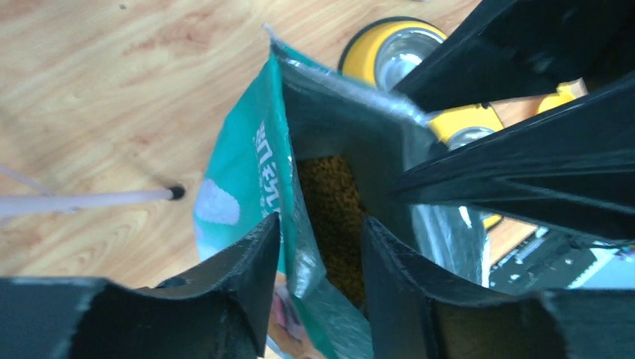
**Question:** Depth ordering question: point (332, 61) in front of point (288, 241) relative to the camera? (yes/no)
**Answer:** no

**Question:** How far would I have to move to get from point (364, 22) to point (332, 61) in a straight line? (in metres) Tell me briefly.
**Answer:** Around 0.082 m.

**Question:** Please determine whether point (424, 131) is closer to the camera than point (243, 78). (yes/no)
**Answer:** yes

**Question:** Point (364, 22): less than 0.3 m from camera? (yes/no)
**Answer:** no

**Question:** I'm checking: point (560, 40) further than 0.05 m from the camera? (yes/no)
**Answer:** yes

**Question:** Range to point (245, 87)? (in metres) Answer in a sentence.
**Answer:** It's about 0.464 m away.

